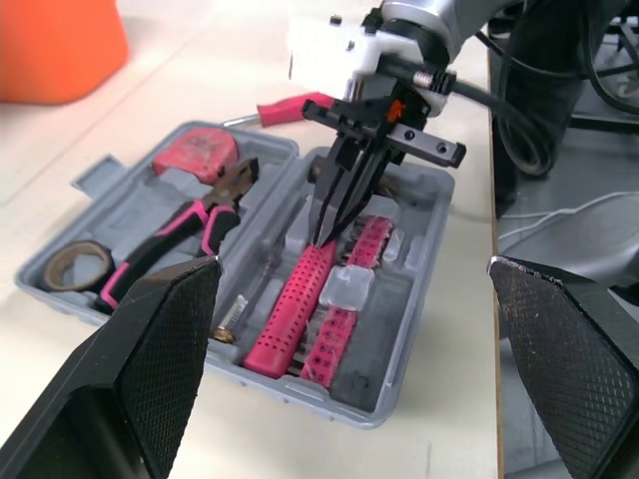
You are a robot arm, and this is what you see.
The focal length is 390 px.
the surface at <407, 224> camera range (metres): 0.28
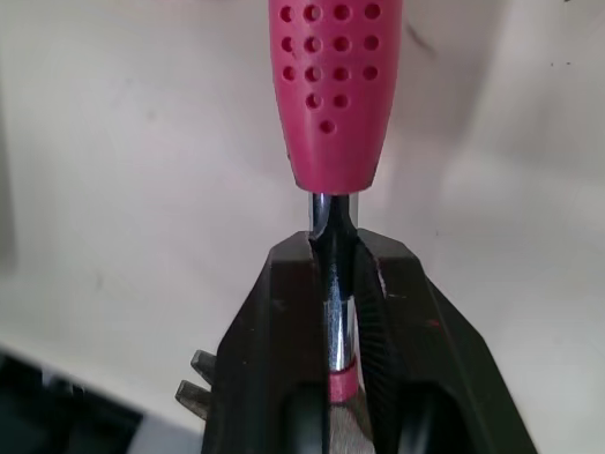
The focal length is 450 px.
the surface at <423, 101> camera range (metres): 0.09
